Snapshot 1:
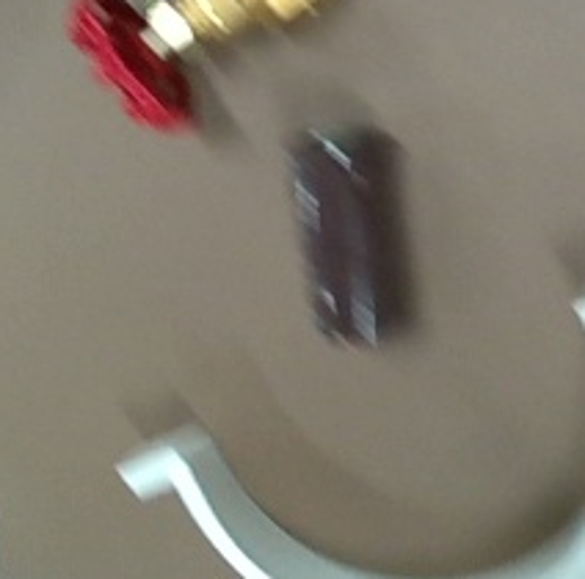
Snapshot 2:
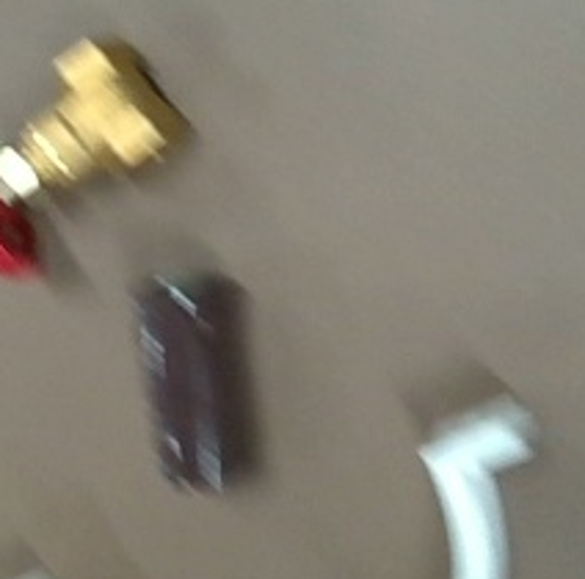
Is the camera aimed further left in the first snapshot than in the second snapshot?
Yes.
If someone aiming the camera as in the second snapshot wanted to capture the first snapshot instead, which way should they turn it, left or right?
Left.
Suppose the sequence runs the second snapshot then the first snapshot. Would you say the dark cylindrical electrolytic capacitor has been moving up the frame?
Yes.
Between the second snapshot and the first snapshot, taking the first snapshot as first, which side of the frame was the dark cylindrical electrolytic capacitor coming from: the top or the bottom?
The top.
